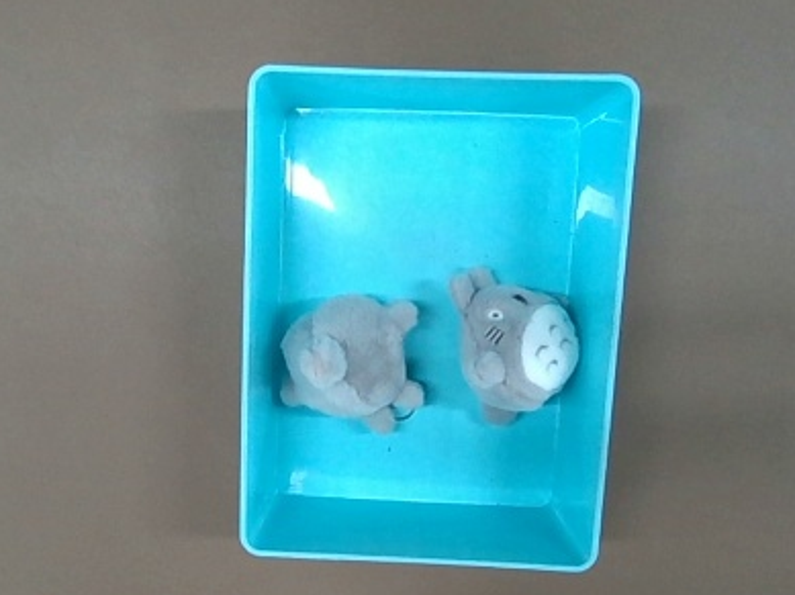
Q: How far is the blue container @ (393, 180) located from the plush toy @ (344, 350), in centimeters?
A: Just about 14.2 cm.
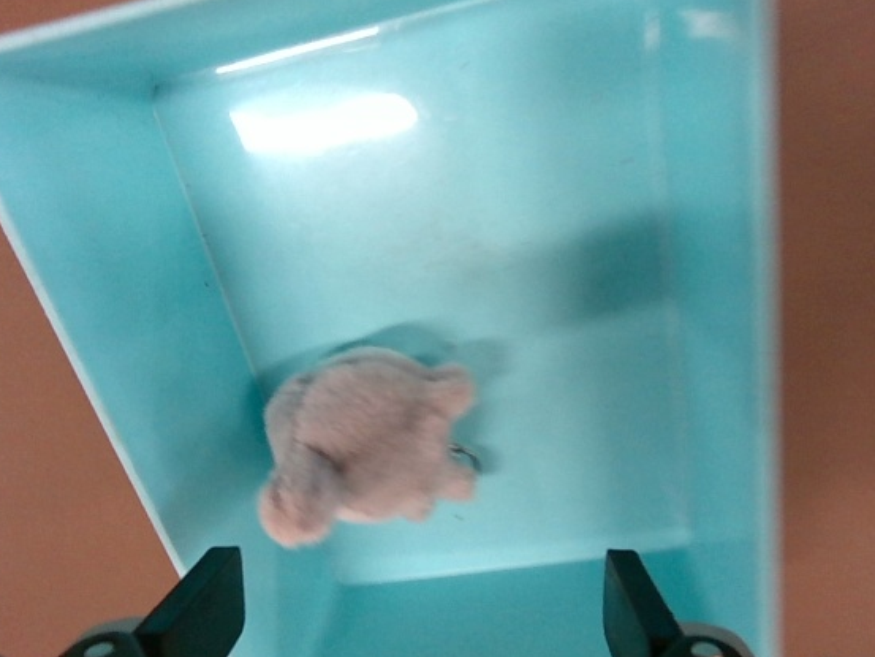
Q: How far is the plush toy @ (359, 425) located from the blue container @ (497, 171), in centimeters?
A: Just about 12.9 cm.
